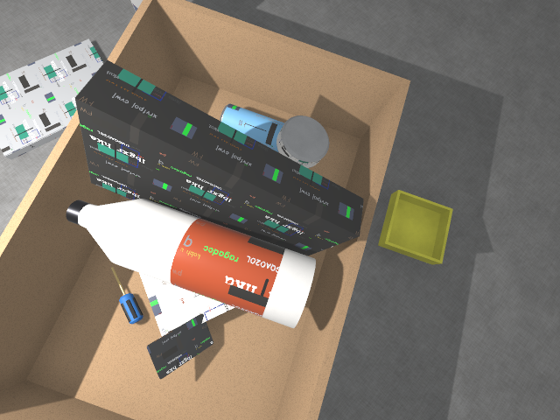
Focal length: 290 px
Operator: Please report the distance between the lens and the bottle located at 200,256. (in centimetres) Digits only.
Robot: 32.6
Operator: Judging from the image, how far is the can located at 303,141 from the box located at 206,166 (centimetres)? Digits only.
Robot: 22.8
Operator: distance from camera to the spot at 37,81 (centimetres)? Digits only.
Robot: 54.2
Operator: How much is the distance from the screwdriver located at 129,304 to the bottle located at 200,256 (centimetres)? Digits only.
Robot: 21.9
